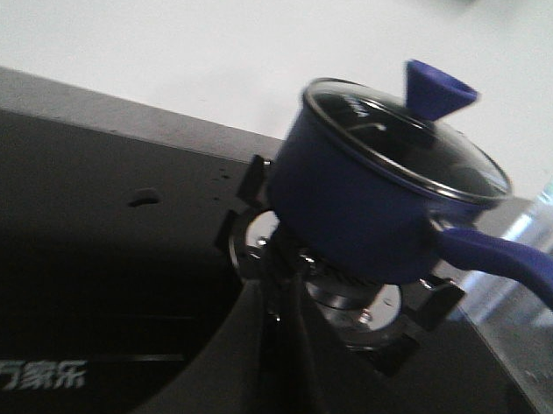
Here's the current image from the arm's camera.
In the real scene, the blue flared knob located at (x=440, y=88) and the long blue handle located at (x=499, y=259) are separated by 0.124 m, point to point.
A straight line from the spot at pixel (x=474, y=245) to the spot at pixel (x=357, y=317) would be 0.134 m long.
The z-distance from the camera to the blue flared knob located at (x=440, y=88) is 0.284 m.
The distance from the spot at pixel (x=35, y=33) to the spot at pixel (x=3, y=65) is 0.050 m.
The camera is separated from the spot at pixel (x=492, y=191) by 0.279 m.
